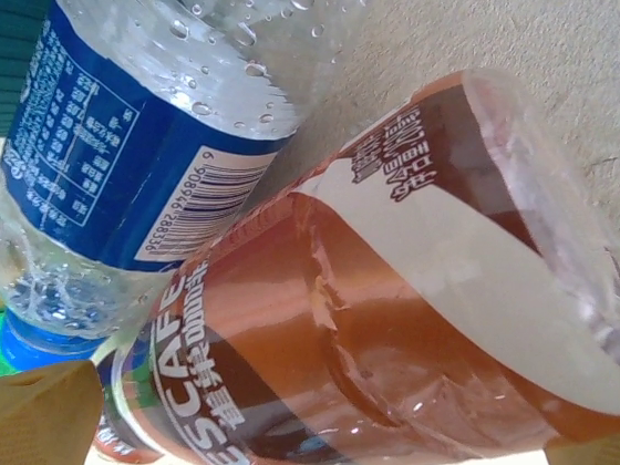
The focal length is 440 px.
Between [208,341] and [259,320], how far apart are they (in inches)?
0.52

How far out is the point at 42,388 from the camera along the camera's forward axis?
7.8cm

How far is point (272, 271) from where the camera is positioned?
0.067m

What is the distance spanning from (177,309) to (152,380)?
17 millimetres

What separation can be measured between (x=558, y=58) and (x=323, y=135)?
2.32 inches

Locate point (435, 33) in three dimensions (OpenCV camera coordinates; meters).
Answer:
(0.031, -0.048, 0.105)

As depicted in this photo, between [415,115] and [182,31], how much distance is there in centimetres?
4.1

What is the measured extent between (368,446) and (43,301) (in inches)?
3.43

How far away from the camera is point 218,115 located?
8.0cm

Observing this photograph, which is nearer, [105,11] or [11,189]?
[105,11]

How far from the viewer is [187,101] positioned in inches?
3.03

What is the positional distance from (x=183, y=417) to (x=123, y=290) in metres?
0.037

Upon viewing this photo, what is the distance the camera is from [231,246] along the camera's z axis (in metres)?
0.081

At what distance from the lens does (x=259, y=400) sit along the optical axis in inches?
2.74

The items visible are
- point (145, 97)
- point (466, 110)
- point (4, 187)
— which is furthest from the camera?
point (4, 187)

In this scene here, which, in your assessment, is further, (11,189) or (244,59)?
(11,189)

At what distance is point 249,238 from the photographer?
77 mm

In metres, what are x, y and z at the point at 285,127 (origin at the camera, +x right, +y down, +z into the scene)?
(-0.005, -0.022, 0.093)

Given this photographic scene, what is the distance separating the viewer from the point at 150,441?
104mm

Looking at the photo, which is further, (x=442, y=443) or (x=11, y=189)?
(x=11, y=189)

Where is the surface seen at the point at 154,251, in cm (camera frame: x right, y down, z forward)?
(-3.5, 0.4, 9.8)

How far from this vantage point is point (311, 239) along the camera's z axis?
62 mm

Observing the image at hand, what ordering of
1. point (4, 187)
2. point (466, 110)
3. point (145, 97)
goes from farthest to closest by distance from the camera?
point (4, 187)
point (145, 97)
point (466, 110)
